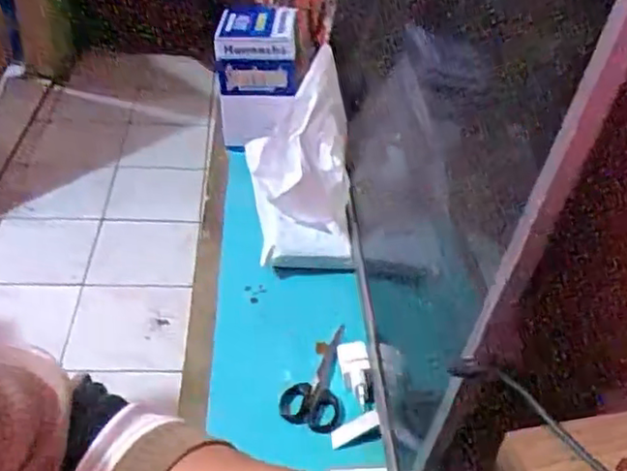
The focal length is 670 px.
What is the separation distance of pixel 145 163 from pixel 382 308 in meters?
1.12

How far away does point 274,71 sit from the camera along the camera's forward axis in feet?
3.21

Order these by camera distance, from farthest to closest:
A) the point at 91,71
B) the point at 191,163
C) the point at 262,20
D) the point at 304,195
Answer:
the point at 191,163, the point at 91,71, the point at 262,20, the point at 304,195

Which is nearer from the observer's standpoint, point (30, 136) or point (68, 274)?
point (30, 136)

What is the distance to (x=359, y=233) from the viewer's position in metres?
0.90

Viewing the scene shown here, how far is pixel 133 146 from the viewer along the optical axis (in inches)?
70.55

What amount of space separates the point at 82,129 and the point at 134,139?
0.507 ft

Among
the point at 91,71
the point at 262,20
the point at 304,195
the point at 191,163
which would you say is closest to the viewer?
the point at 304,195

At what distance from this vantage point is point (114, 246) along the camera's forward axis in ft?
6.27

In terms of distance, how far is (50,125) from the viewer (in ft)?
5.47

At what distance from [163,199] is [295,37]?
99.3 centimetres

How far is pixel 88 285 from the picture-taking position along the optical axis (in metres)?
1.87

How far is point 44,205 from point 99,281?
256mm

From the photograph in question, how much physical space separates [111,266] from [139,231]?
0.457 ft

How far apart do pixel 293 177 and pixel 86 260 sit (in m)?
1.24

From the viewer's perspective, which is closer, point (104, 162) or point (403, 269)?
point (403, 269)

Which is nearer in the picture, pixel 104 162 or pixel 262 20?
pixel 262 20

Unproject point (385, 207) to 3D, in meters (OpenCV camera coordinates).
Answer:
(0.099, -0.038, 0.914)

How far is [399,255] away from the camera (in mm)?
895

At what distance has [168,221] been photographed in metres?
1.89

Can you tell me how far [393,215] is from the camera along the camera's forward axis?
2.984 feet

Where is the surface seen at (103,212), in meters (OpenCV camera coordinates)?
(-0.588, -0.064, 1.867)

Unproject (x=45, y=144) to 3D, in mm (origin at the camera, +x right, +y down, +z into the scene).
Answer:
(-689, -233, 1721)
